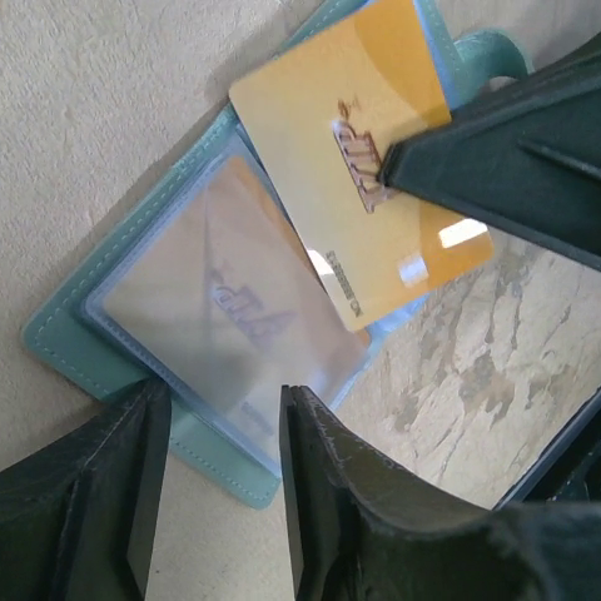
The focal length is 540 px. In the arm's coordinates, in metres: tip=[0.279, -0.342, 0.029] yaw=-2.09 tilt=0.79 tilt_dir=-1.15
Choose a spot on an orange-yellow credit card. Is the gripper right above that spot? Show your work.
Orange-yellow credit card: at (342, 97)
Spot straight below the gripper: (203, 377)
Gap right in the image ≈ 0.036 m
Gap up in the image ≈ 0.080 m
Image right, in the arm's axes = (cos(yaw), sin(yaw)) = (cos(-2.09), sin(-2.09)) = (-0.496, -0.868)
Image up, in the arm's axes = (-sin(yaw), cos(yaw)) = (0.868, -0.496)
Move = gap right · image right + gap up · image up = 0.036 · (-0.496, -0.868) + 0.080 · (0.868, -0.496) = (0.052, -0.071) m
New position = tip + move = (0.279, -0.342) + (0.052, -0.071) = (0.331, -0.413) m
Length of the move = √(0.052² + (-0.071)²) = 0.088 m
Lined up (within 0.02 m)? 0.088 ≥ 0.02, so no
